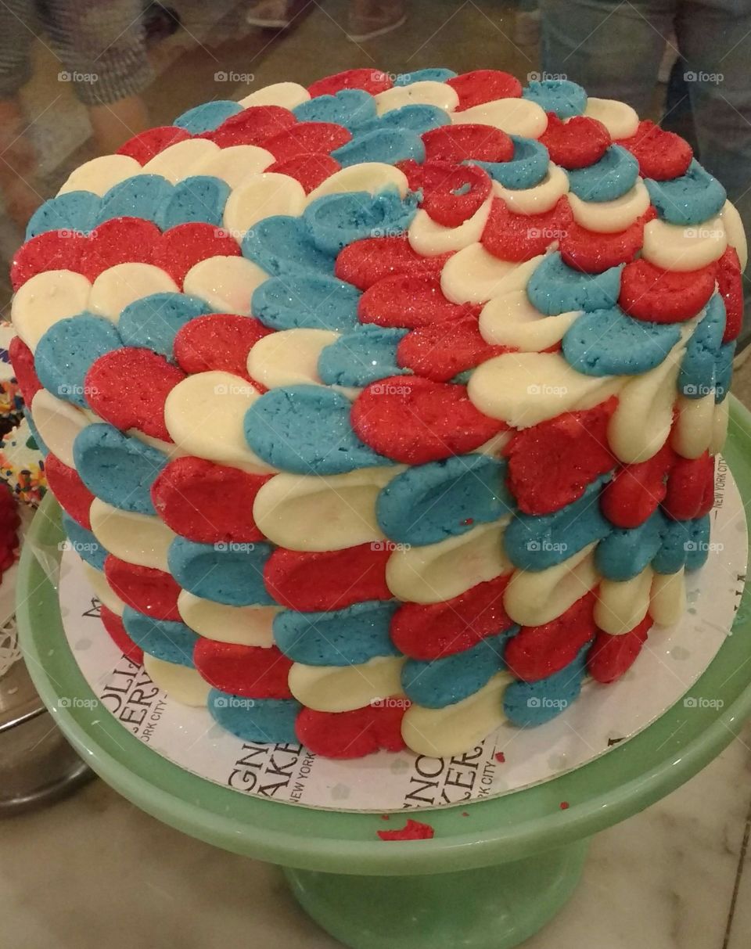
need width of the red frosting smear near (418, 419)
a. 2.5 centimetres
b. 1.2 centimetres
c. 0.6 centimetres
d. 0.3 centimetres
Answer:
a
What's the grasp width for the blue frosting petal near (306, 431)?
a. 2.7 centimetres
b. 12.4 centimetres
c. 5.8 centimetres
Answer:
a
The blue frosting petal near (306, 431) — how long is it?
a. 4.6 centimetres
b. 1.5 centimetres
c. 2.7 centimetres
d. 0.9 centimetres
Answer:
a
how long the red frosting smear near (418, 419) is?
a. 4.6 centimetres
b. 3.0 centimetres
c. 2.0 centimetres
d. 6.8 centimetres
Answer:
a
